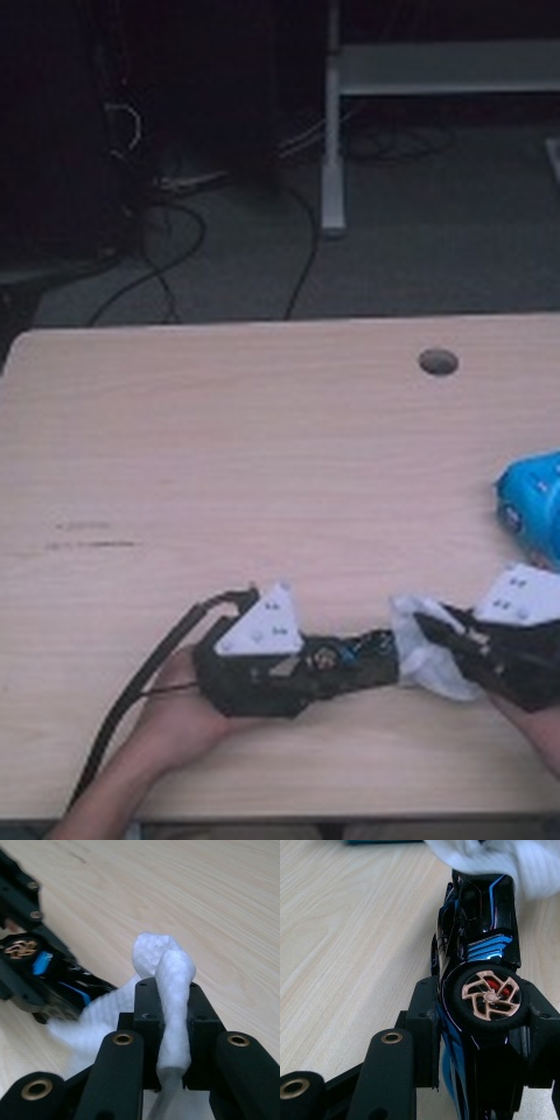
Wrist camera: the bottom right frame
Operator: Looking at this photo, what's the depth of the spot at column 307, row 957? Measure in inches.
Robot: Maybe 7 in.
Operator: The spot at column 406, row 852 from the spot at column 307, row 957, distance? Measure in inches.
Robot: Roughly 6 in in a straight line.
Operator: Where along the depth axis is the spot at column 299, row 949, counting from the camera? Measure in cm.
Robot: It's roughly 18 cm from the lens.
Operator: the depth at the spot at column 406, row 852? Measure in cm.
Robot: About 26 cm.
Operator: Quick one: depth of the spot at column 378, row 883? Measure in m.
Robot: Estimated at 0.23 m.
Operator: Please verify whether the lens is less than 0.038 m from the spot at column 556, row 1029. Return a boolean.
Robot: false
